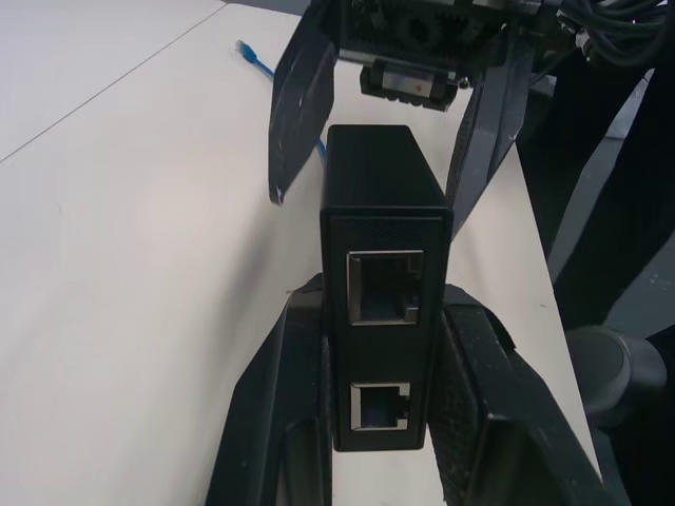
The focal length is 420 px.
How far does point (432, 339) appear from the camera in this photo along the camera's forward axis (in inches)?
2.90

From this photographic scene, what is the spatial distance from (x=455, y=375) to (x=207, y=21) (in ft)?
1.799

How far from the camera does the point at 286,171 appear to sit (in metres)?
0.111

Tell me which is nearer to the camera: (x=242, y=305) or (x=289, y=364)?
(x=289, y=364)

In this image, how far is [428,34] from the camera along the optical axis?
0.441 ft

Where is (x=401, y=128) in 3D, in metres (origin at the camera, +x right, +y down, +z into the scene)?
(0.015, -0.031, 0.100)

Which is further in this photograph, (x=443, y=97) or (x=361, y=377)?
(x=443, y=97)

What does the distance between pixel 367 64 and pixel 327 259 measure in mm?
104

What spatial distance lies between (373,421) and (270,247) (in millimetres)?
172

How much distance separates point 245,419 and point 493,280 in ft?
0.709

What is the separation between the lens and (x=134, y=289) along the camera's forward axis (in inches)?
8.33

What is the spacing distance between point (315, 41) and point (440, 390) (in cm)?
10.6

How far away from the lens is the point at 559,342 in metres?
0.220

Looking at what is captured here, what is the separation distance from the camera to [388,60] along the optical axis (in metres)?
0.147

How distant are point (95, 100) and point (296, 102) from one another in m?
0.295

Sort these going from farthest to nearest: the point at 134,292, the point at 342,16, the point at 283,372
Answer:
the point at 134,292 → the point at 342,16 → the point at 283,372

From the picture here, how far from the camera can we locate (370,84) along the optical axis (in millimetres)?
157

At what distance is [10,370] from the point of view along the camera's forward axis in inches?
7.05

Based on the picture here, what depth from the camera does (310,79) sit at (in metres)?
0.122

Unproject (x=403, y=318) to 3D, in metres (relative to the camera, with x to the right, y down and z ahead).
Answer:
(0.011, 0.011, 0.072)

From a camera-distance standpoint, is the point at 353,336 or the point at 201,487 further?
the point at 201,487

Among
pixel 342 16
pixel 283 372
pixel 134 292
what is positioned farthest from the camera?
pixel 134 292

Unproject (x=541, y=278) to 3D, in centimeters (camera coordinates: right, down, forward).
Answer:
(12.4, 1.5, 25.1)
